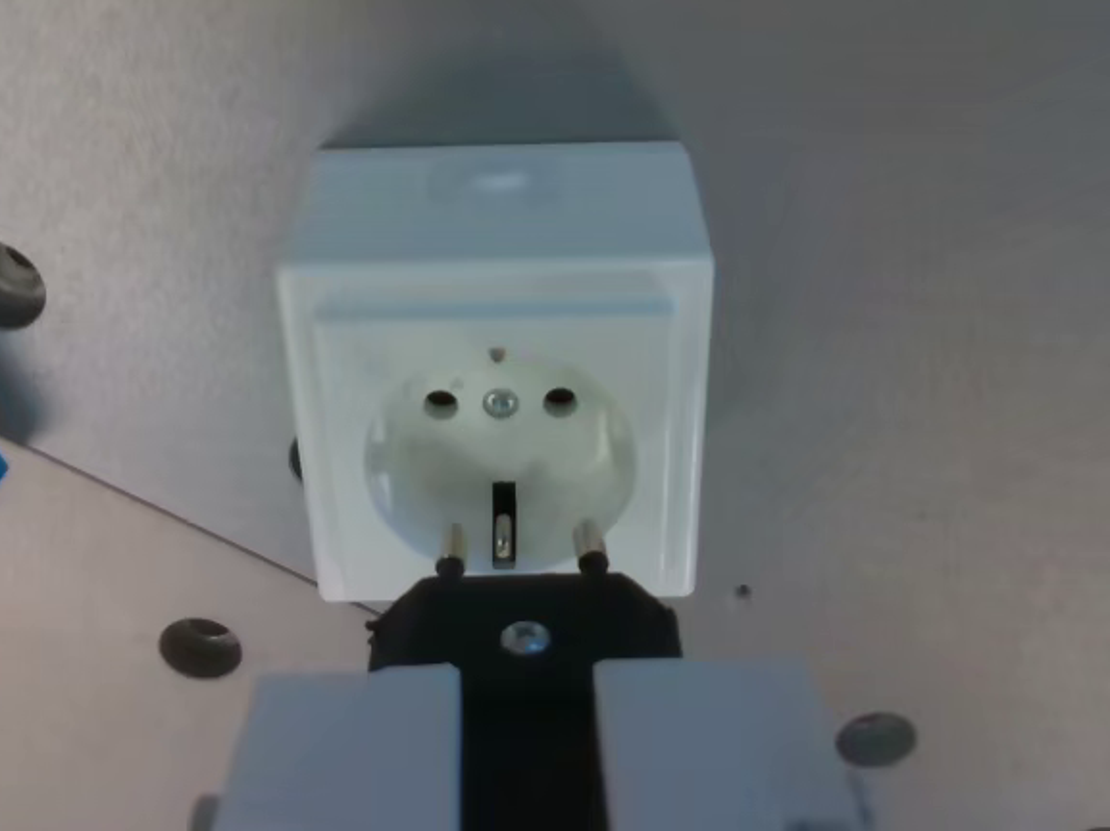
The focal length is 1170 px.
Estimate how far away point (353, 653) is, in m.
0.26
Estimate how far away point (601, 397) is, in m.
0.17
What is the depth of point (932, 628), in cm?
24.9
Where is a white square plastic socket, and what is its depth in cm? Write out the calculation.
Location: (497, 306)
Opposite edges: (290, 374), (706, 368)
Span in the image = sqrt((706 - 290)**2 + (374 - 368)**2) = 416 px
Real span ~ 5.9 cm
Depth = focal length * real span / span in the image = 1170 * 5.9 / 416 = 16.6 cm
